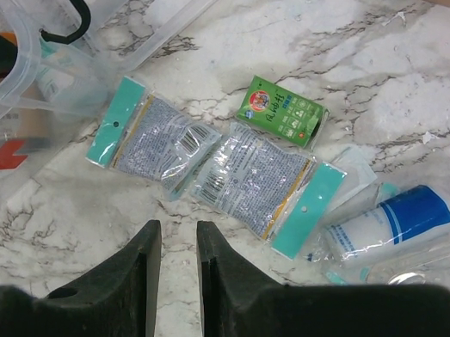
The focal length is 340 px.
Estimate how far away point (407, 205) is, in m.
0.224
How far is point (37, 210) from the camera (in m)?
0.325
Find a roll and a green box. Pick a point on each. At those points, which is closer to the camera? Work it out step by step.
Roll: pixel (391, 223), depth: about 22.2 cm
Green box: pixel (280, 110), depth: about 24.6 cm
Comparison: 22.2 < 24.6
Closer: roll
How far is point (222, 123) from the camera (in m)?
0.278
